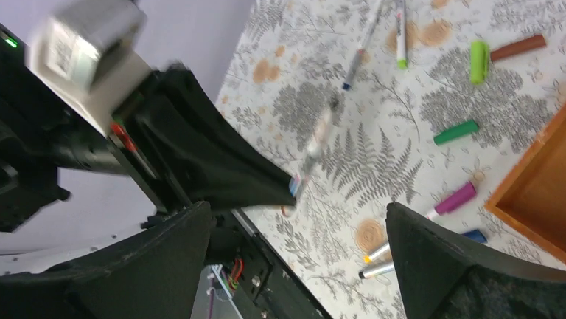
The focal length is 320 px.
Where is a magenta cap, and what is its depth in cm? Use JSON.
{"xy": [465, 193], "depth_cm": 29.7}
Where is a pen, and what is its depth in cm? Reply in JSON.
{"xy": [374, 20], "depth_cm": 41.4}
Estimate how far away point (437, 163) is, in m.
0.329
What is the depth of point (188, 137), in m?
0.206
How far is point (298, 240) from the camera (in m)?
0.452
